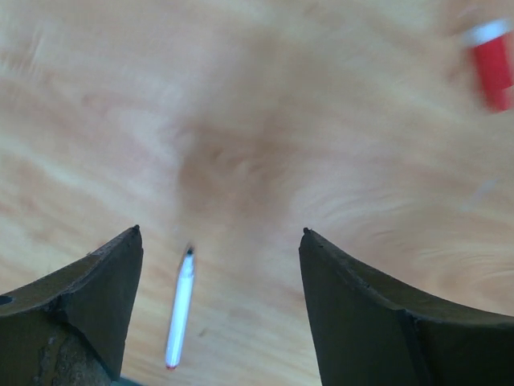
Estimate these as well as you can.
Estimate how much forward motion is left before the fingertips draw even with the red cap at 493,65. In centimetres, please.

6.7

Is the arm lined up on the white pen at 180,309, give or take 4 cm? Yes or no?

No.

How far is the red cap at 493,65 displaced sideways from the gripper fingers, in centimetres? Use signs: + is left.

-12.6

